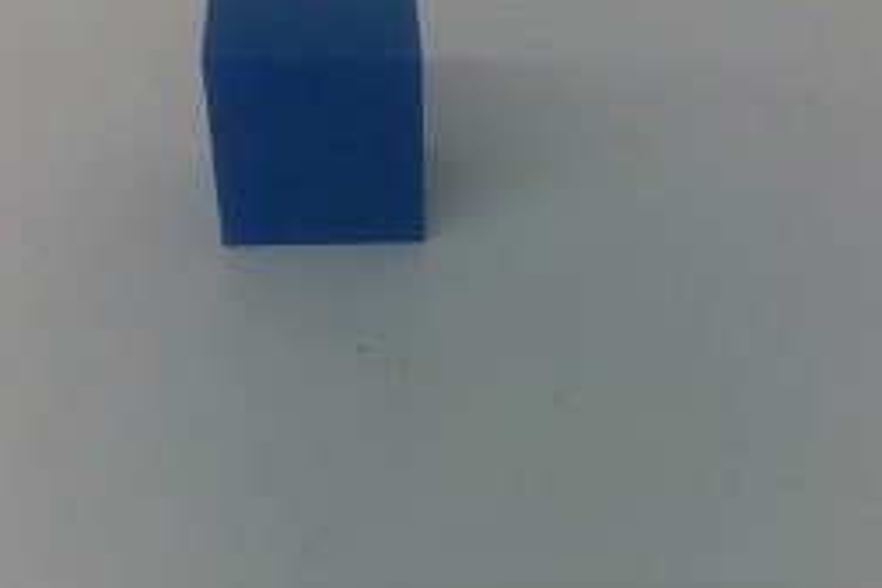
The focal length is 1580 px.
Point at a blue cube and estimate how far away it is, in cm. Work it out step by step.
Position in the image: (313, 82)
Endpoints: (208, 106), (422, 101)
Span in the image = √((422 − 208)² + (106 − 101)²) = 214 px
True span ≈ 4.9 cm
Distance from the camera = focal length × true span ÷ span in the image = 1580 × 4.9 ÷ 214 = 36.2 cm
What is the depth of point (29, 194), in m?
0.410
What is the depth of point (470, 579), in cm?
30.5
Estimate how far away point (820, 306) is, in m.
0.376
